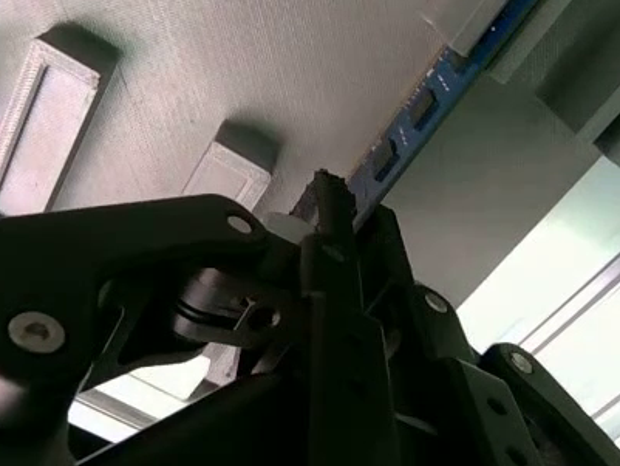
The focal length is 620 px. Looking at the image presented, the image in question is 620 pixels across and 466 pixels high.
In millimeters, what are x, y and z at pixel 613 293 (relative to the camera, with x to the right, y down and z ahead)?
(95, 19, 193)

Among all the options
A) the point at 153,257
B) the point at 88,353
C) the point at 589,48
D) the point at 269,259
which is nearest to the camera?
the point at 88,353

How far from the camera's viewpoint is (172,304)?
0.109m

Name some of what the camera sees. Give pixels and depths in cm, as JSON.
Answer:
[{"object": "grey holder tray", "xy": [194, 5], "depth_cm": 14.8}]

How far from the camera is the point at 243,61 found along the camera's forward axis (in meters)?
0.154

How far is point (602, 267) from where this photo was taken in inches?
7.40

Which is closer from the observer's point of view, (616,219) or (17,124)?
(17,124)

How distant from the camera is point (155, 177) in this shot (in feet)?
0.557

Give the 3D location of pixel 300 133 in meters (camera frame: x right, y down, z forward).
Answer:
(-0.002, -0.026, 0.163)

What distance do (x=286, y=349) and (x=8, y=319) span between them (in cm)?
4.5

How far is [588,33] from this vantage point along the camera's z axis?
14.9 cm

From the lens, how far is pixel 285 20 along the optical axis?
0.149 meters

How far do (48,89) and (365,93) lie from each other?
7.8 centimetres

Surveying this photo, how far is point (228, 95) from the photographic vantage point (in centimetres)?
15.8

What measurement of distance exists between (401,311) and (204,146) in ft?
0.245

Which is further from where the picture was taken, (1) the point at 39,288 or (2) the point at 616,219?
(2) the point at 616,219

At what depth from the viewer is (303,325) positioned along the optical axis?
3.89 inches
